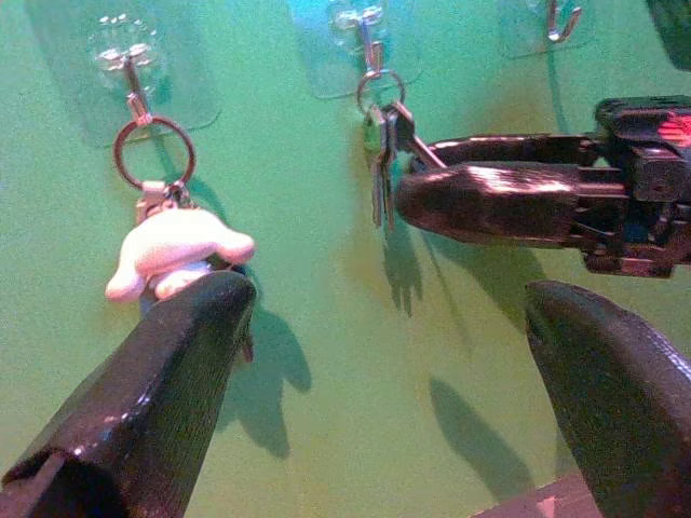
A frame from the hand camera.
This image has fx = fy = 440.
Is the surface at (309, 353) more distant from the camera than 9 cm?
Yes

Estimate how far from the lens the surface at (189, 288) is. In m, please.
That's 0.083 m.

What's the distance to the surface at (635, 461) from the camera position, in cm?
The surface at (635, 461) sits about 6.5 cm away.

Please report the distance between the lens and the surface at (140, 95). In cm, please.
The camera is 15.0 cm from the surface at (140, 95).

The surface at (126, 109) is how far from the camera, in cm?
About 15.1 cm.

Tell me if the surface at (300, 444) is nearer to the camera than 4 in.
No

